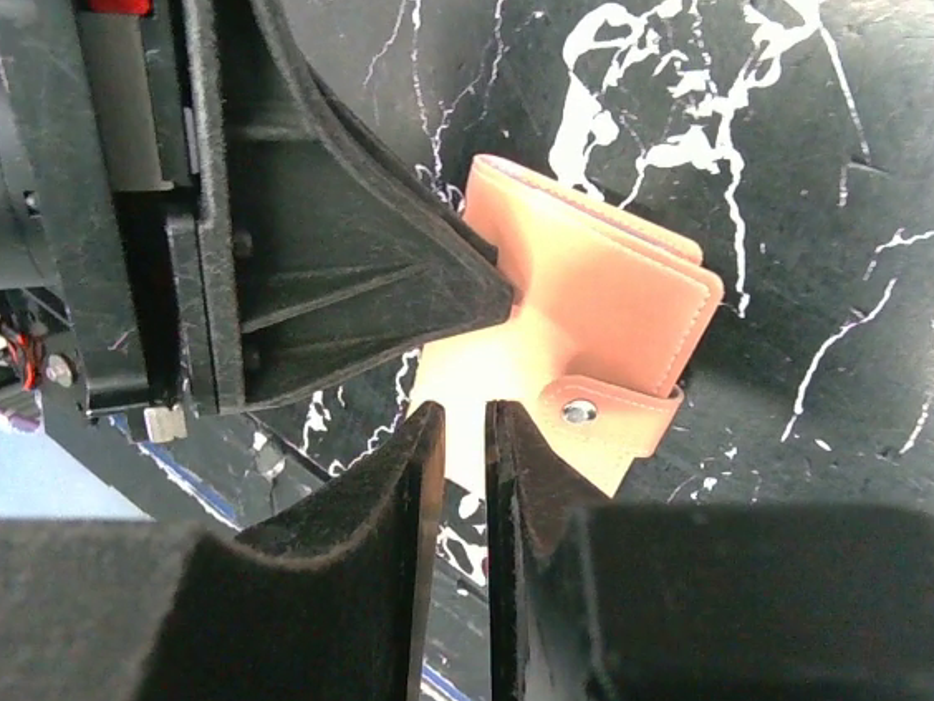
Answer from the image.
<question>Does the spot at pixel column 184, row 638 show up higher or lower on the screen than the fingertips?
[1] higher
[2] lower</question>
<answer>[2]</answer>
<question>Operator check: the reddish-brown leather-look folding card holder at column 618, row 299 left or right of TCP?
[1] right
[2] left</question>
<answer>[1]</answer>
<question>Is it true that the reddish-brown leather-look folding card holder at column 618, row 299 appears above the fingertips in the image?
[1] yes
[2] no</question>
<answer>[1]</answer>
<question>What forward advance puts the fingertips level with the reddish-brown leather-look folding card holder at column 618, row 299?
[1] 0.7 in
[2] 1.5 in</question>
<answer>[2]</answer>
